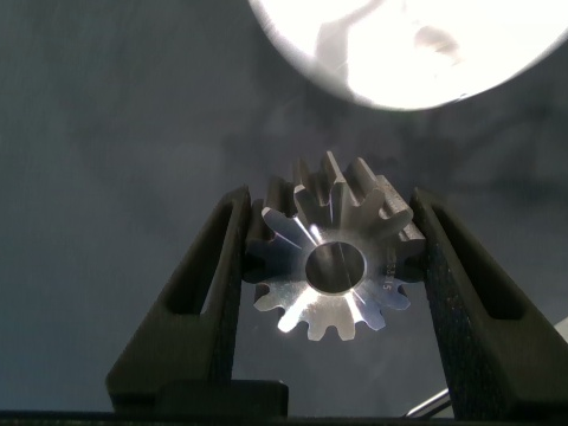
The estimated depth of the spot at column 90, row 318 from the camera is 239 millimetres.
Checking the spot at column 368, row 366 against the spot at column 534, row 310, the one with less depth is the spot at column 534, row 310.
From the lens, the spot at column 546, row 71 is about 161 millimetres away.
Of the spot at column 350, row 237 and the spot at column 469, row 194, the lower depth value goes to the spot at column 350, row 237.
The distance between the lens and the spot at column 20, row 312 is 238 millimetres.
